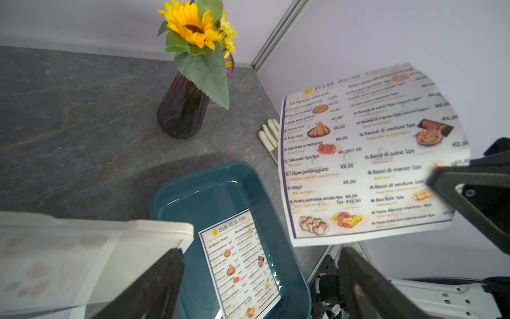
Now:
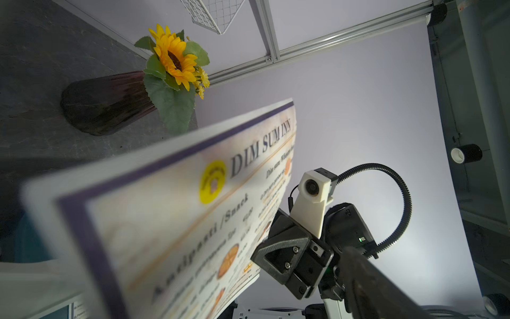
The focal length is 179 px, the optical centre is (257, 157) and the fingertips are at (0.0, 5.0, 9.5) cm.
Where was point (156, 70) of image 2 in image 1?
[176, 45]
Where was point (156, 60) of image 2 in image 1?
[174, 36]
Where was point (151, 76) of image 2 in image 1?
[179, 55]
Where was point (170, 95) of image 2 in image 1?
[202, 64]
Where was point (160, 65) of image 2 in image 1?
[180, 39]
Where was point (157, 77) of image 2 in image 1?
[183, 52]
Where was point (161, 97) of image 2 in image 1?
[194, 70]
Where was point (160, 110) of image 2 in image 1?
[195, 82]
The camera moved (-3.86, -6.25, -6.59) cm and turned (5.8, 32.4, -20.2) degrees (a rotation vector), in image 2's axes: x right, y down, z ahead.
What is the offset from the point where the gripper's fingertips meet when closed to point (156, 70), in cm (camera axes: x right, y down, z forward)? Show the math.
In image 1: (176, 45)
Lens distortion: small
Corrected for the turn = (176, 45) rotated by (-5.8, -32.4, 20.2) degrees = (83, -26)
Disparity in y = -26 - 70 = -96 px
Pixels from centre = -26 - 157 = -183 px
Depth = (focal length × move down - pixels from centre × move ahead) / disparity = (179 × (-6.25) - (-183) × (-6.59)) / (-96) = (-1118.75 - 1205.97) / (-96) = -2324.72 / (-96) = 24.2 cm
Right of the camera ≈ -13.6 cm
Down from the camera ≈ -11.0 cm
From the fingertips = (right, down, depth) - fingertips = (-13.6, -11.0, 24.2) - (0.0, 5.0, 9.5) = (-13.6, -16.0, 14.7) cm
Is that point where the fingertips would close? no
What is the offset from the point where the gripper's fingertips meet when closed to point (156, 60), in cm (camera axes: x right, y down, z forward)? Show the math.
In image 1: (174, 36)
Lens distortion: small
Corrected for the turn = (174, 36) rotated by (-5.8, -32.4, 20.2) degrees = (86, -38)
Disparity in y = -38 - 60 = -98 px
Pixels from centre = -38 - 157 = -195 px
Depth = (focal length × move down - pixels from centre × move ahead) / disparity = (179 × (-6.25) - (-195) × (-6.59)) / (-98) = (-1118.75 - 1285.05) / (-98) = -2403.8 / (-98) = 24.5 cm
Right of the camera ≈ -13.8 cm
Down from the camera ≈ -12.3 cm
From the fingertips = (right, down, depth) - fingertips = (-13.8, -12.3, 24.5) - (0.0, 5.0, 9.5) = (-13.8, -17.3, 15.0) cm
Is that point where the fingertips would close? no
